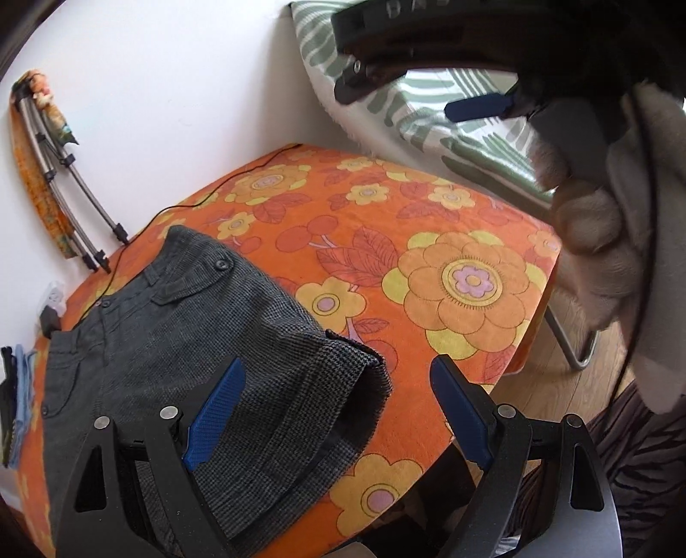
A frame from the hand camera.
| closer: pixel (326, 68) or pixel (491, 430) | Pixel (491, 430). |
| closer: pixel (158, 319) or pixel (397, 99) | Pixel (158, 319). |
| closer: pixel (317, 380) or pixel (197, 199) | Pixel (317, 380). |
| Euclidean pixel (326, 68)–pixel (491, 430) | 64.5 centimeters. |
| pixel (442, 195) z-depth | 35.6 centimeters. |
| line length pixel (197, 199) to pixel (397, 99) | 46.9 centimeters. |
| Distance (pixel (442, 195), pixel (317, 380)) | 32.5 centimeters. |
